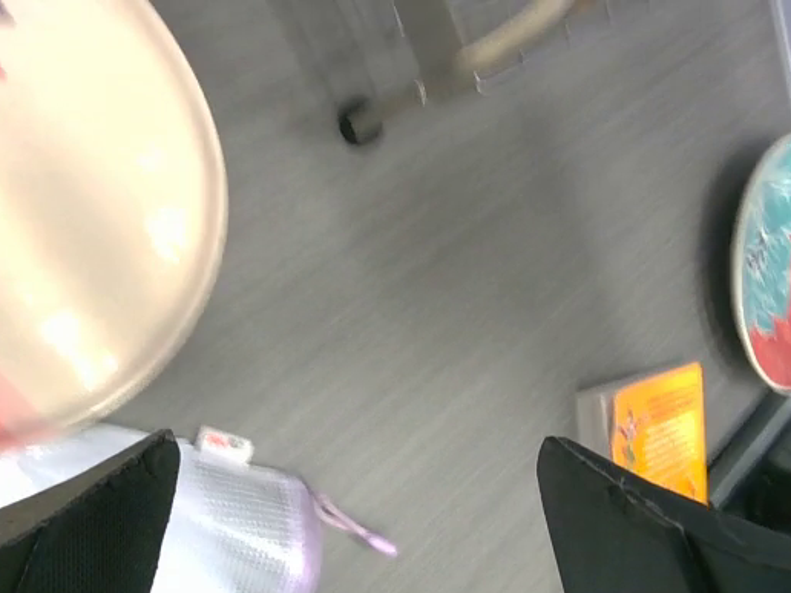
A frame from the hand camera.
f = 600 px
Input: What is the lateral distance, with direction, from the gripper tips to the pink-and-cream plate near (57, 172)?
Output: left: 12.2 centimetres
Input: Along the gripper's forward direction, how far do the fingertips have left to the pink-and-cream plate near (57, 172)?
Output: around 13.1 centimetres
